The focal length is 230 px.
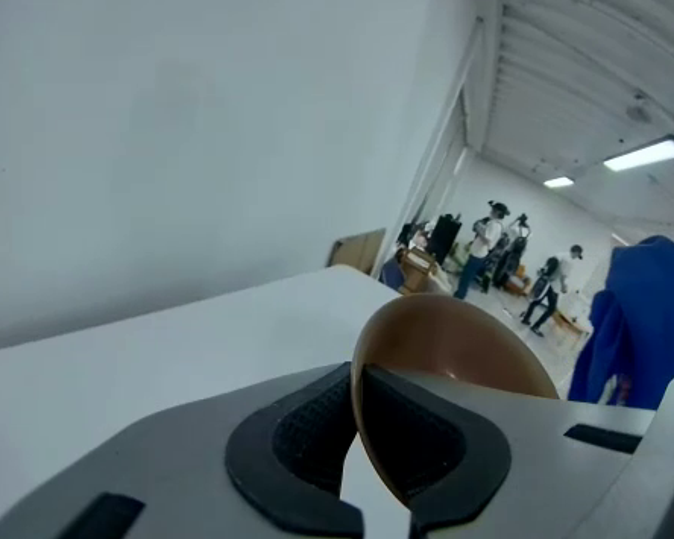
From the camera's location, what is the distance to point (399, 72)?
2.129 feet

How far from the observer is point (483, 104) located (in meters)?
2.205

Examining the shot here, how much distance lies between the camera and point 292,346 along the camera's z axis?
36.3 centimetres

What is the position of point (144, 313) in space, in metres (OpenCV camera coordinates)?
(-0.387, 0.093, 0.394)

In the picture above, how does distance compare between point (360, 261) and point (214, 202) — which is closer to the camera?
point (214, 202)

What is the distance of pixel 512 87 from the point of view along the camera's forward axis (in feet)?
5.654

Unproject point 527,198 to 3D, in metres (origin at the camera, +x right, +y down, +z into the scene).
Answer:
(4.087, -1.497, 3.875)

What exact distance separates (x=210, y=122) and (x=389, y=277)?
4.306 ft

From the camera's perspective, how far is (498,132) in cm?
309.4

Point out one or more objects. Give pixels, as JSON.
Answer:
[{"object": "cloth", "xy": [648, 321]}, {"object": "bowl", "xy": [448, 349]}]

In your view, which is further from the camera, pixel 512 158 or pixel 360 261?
pixel 512 158

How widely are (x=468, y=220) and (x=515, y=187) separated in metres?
1.331

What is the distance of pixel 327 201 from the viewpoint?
0.747m

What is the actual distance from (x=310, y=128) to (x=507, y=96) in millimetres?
3145

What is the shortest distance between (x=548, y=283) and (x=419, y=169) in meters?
3.350

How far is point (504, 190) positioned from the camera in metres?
4.078

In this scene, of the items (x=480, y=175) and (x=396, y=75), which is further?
(x=480, y=175)

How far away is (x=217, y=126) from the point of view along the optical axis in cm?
33.3
